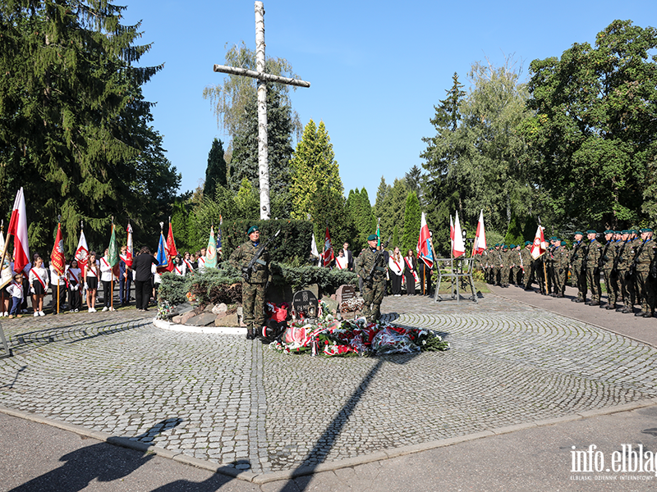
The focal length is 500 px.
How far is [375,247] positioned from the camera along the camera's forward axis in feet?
35.9

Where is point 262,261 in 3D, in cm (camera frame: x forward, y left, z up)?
(950, 125, -29)

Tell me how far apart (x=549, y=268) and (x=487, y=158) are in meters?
23.3

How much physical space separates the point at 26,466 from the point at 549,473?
4.15m

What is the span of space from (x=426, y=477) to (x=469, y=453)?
2.15ft

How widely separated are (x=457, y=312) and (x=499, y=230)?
30.8 m

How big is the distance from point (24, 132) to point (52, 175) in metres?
1.98

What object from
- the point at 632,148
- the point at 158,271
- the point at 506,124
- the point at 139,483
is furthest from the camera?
the point at 506,124

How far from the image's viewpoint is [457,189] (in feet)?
150

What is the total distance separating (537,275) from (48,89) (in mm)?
22277

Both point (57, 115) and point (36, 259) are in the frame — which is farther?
point (57, 115)

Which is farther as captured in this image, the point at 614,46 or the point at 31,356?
the point at 614,46

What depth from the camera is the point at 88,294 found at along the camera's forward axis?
15.4 metres

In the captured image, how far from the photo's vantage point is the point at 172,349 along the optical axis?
29.0 feet

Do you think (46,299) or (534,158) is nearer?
(46,299)

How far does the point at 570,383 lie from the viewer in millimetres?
6519

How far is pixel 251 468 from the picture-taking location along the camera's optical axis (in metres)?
3.98

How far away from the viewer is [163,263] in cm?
1769

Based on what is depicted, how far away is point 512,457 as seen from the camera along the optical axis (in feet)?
13.6

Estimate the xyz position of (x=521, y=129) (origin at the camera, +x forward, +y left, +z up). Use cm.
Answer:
(3222, -1247, 749)

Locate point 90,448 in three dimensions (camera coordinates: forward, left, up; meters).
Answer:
(4.46, 2.11, -1.80)

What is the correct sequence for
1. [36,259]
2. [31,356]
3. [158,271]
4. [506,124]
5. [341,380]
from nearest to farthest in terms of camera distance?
[341,380] < [31,356] < [36,259] < [158,271] < [506,124]

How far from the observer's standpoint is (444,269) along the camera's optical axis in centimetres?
1585
